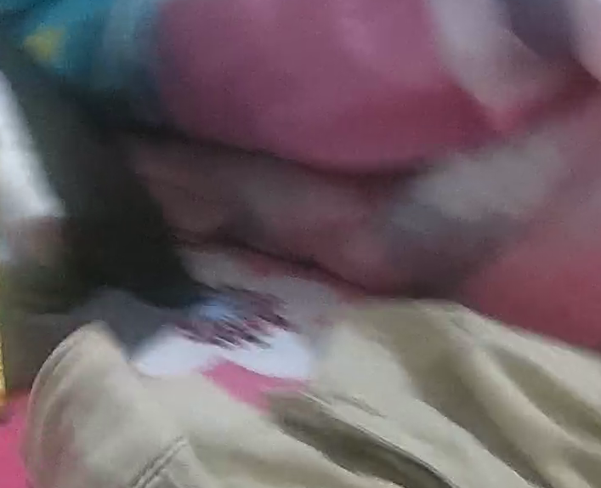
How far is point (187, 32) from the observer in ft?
1.75

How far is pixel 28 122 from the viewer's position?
0.36m

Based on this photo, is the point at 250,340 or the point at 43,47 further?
the point at 43,47

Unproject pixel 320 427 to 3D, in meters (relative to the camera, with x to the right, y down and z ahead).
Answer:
(0.009, 0.082, 0.277)

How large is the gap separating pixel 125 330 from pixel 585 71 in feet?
1.21

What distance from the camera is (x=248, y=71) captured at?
528 millimetres

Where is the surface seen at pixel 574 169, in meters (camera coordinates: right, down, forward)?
(0.198, -0.062, 0.436)

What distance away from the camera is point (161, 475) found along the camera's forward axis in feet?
0.49

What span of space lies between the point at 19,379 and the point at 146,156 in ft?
1.20

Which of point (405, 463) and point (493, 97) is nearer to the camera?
point (405, 463)

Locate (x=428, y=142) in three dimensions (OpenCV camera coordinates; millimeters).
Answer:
(99, -83, 495)

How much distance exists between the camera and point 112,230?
413 millimetres

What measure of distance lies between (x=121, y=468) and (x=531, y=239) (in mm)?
385

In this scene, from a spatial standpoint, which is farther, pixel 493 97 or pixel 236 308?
pixel 236 308

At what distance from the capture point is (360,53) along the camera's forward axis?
477 mm

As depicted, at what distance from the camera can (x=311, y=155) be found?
1.797 ft

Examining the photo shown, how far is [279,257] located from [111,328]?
0.980ft

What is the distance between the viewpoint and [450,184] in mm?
485

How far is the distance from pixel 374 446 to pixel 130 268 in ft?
0.75

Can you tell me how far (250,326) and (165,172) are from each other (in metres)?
0.24

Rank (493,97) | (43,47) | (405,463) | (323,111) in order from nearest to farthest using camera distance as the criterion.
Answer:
(405,463), (493,97), (323,111), (43,47)

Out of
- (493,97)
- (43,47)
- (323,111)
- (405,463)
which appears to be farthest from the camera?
(43,47)

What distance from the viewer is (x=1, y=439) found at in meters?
0.29
